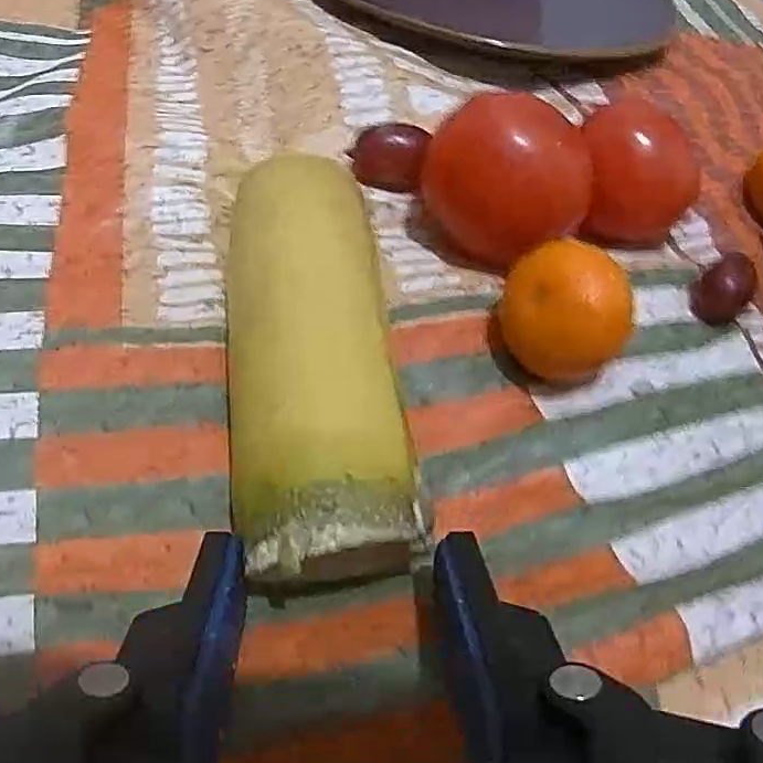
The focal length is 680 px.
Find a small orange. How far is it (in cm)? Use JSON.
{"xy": [565, 314], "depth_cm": 15.0}
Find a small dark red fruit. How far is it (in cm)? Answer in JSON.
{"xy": [388, 155], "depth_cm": 19.5}
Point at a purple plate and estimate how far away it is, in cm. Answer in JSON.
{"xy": [591, 4], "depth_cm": 29.2}
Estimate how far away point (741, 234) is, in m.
0.209
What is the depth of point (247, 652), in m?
0.116
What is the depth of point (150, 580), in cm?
12.4
